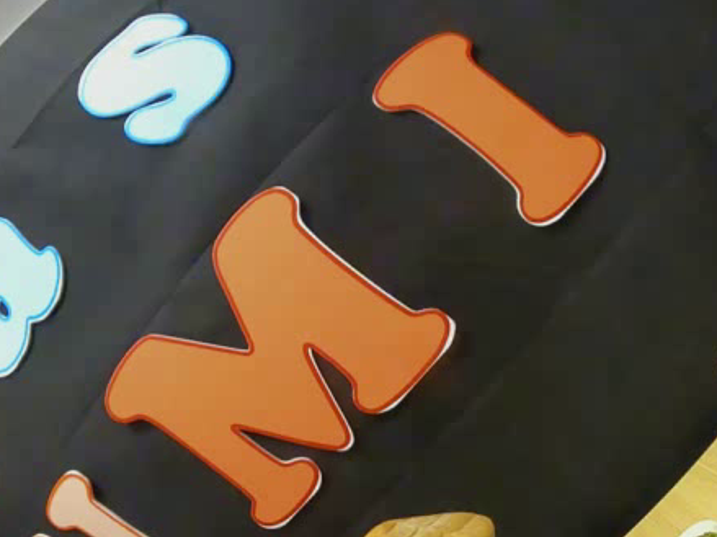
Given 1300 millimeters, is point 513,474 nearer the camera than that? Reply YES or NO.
YES

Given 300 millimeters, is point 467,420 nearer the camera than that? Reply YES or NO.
NO

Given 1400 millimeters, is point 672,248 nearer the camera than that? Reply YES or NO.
YES

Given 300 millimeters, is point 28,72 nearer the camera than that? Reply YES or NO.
NO

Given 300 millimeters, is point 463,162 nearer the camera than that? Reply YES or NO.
NO

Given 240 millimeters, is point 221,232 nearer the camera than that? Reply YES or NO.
NO

